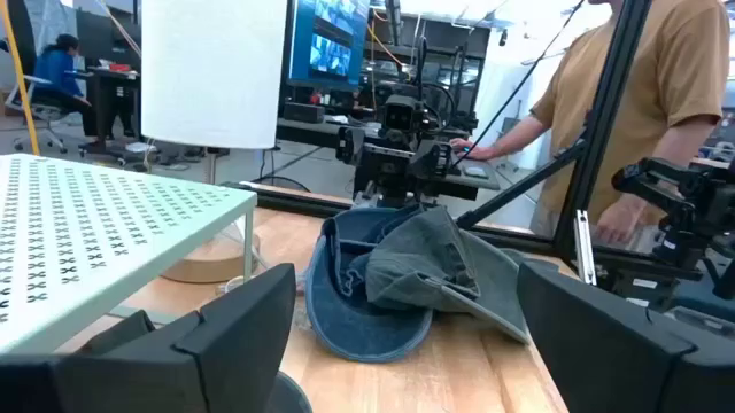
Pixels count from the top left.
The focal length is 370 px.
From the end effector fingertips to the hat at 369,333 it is 313 mm.
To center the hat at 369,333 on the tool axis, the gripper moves 12 mm left and 206 mm down.
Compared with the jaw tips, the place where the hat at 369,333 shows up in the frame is lower.
